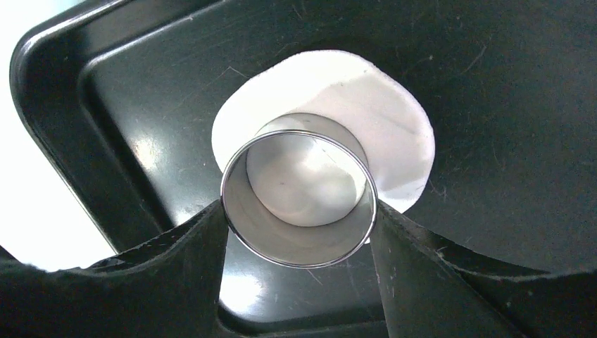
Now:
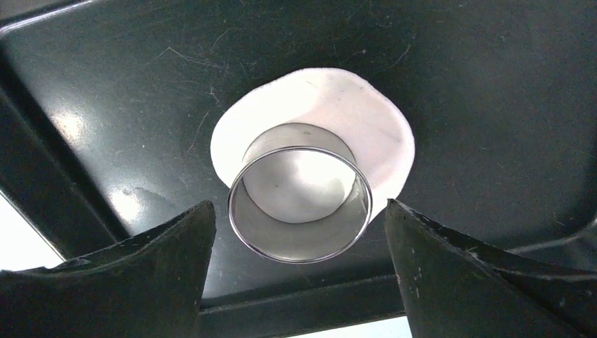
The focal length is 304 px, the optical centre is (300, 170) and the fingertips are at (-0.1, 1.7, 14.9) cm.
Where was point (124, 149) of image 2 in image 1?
[186, 167]
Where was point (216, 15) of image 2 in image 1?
[274, 32]
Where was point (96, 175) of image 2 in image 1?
[162, 193]
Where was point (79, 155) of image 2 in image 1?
[148, 173]
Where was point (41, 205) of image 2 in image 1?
[115, 219]
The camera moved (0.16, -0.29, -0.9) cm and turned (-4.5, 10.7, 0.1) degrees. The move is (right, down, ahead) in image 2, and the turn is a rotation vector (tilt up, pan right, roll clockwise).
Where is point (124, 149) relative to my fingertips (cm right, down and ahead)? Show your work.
In image 1: (186, 167)
Lens distortion: small
With the camera's turn undone = (186, 167) rotated by (4.5, -10.7, -0.1) degrees = (115, 142)
Disparity in x = 115 - 124 = -9 px, too small to triangulate
Depth by eye ≈ 16.7 cm
Right of the camera = (x - centre x) × depth / focal length = (124 - 300) × 16.7 / 304 = -9.7 cm
Down from the camera = (y - centre y) × depth / focal length = (149 - 170) × 16.7 / 304 = -1.2 cm
From the fingertips = (right, down, depth) - fingertips = (-9.7, -1.2, 16.7) - (-0.1, 1.7, 14.9) = (-9.6, -2.9, 1.8) cm
Between the fingers? no
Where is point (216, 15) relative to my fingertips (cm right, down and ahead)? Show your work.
In image 1: (274, 32)
Lens distortion: small
With the camera's turn undone = (274, 32) rotated by (4.5, -10.7, -0.1) degrees = (213, -3)
Disparity in y = -3 - 15 = -18 px
Pixels from centre = -3 - 170 = -173 px
Depth = (focal length × move down - pixels from centre × move ahead) / disparity = (304 × (-0.29) - (-173) × (-0.9)) / (-18) = (-88.16 - 155.7) / (-18) = -243.86 / (-18) = 13.5 cm
Right of the camera = (x - centre x) × depth / focal length = (216 - 300) × 13.5 / 304 = -3.7 cm
Down from the camera = (y - centre y) × depth / focal length = (15 - 170) × 13.5 / 304 = -6.9 cm
From the fingertips = (right, down, depth) - fingertips = (-3.7, -6.9, 13.5) - (-0.1, 1.7, 14.9) = (-3.6, -8.6, -1.4) cm
Between the fingers? no
